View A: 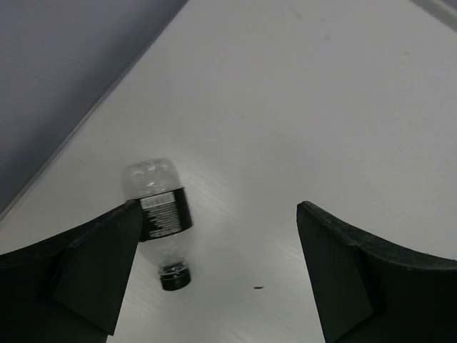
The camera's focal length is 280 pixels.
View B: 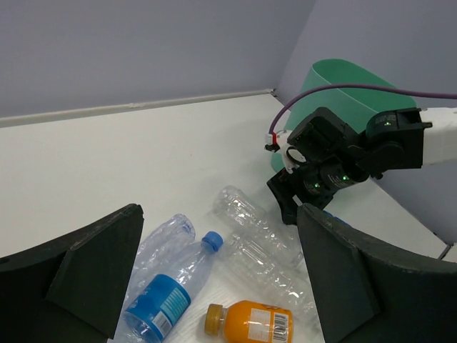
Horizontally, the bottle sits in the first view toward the left.
